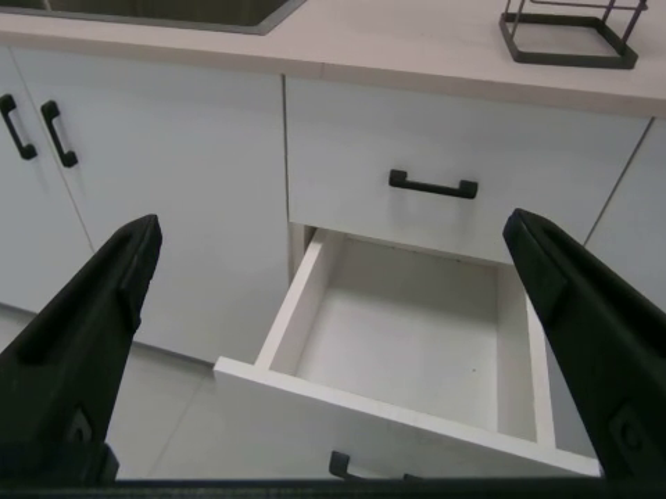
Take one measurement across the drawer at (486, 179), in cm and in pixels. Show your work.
Actual size ≈ 37.0 cm
Endpoints: (288, 156), (609, 194)
Size in pixels = √((609 − 288)² + (194 − 156)²) = 323 px
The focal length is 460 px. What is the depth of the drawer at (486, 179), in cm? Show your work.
Distance = focal length × actual size ÷ size in pixels = 460 × 37.0 ÷ 323 = 52.7 cm
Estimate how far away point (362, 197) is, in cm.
59.1
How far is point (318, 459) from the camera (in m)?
0.515
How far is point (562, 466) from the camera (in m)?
0.404
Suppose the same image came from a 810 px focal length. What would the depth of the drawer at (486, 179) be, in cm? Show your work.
Distance = focal length × actual size ÷ size in pixels = 810 × 37.0 ÷ 323 = 92.8 cm
